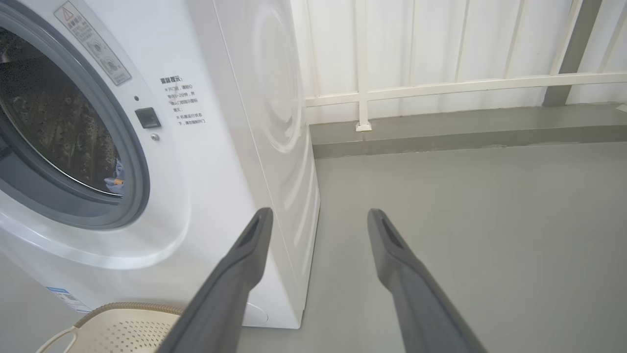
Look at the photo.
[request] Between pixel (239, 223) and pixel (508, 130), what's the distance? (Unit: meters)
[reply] 1.061
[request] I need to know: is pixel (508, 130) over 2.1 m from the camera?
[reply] No
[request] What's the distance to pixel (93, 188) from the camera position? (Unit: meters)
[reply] 0.464
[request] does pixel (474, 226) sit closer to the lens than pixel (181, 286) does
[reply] No
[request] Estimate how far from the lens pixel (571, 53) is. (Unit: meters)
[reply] 0.882
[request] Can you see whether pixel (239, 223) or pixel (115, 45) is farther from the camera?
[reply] pixel (239, 223)
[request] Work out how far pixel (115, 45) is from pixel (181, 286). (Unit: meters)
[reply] 0.367
